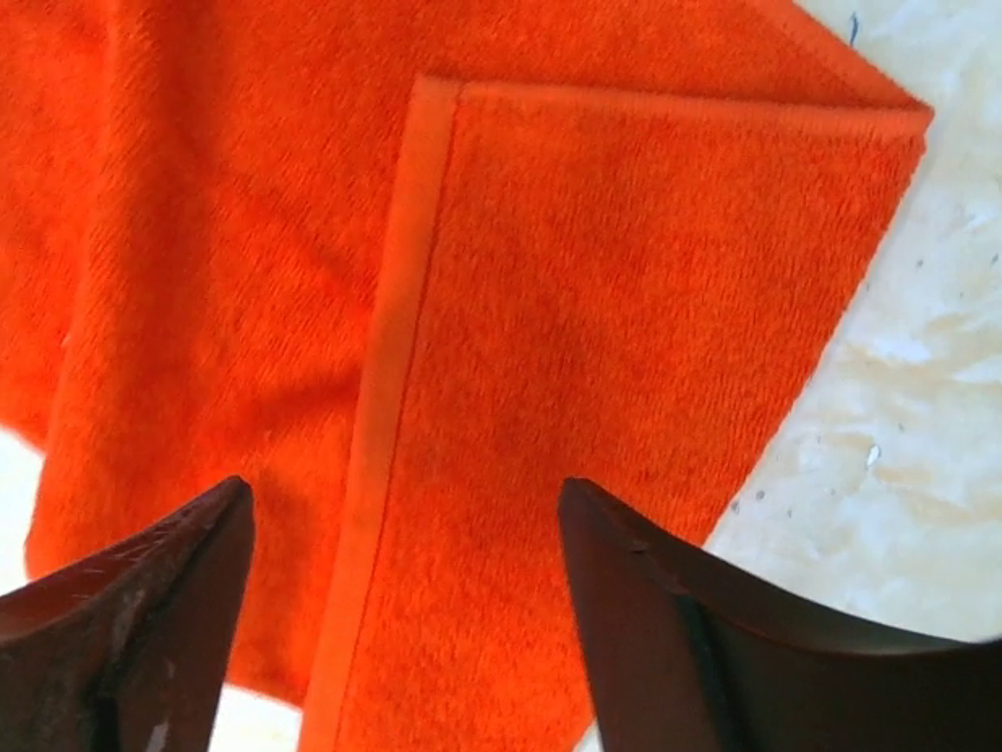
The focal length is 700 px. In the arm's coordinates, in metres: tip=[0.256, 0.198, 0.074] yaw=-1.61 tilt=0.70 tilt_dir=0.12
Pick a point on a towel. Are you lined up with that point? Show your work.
Towel: pixel (406, 258)
Spot straight below the gripper: (436, 431)
Offset right in the image ≈ -0.009 m
Offset up in the image ≈ 0.049 m
Image right, in the arm's axes = (cos(yaw), sin(yaw)) = (cos(-1.61), sin(-1.61)) = (-0.039, -0.999)
Image up, in the arm's axes = (-sin(yaw), cos(yaw)) = (0.999, -0.039)
Move = offset right · image right + offset up · image up = -0.009 · (-0.039, -0.999) + 0.049 · (0.999, -0.039) = (0.049, 0.007) m
Target = tip + move = (0.256, 0.198) + (0.049, 0.007) = (0.305, 0.205) m
Length of the move = √(0.049² + 0.007²) = 0.049 m
Lined up (within 0.02 m)? 0.049 ≥ 0.02, so no
